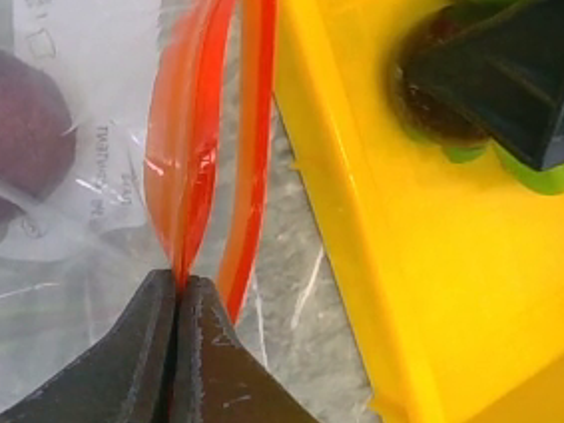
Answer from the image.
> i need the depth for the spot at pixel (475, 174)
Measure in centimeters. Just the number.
41.5
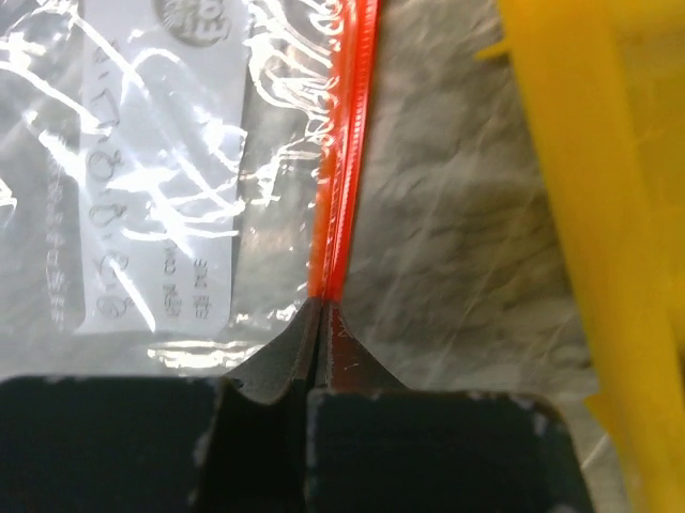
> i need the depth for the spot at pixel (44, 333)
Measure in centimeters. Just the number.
17.0
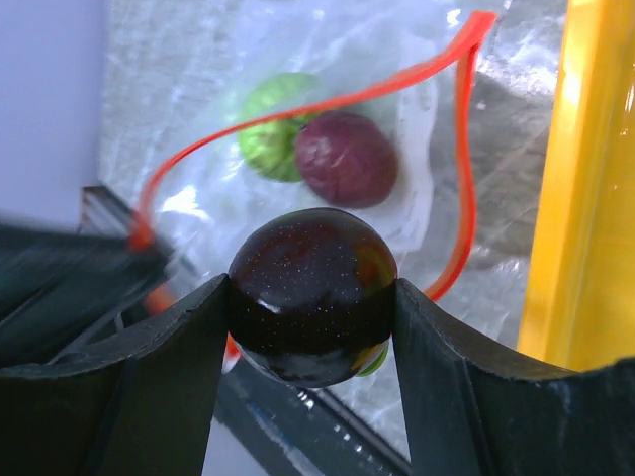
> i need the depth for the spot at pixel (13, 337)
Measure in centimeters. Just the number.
13.2
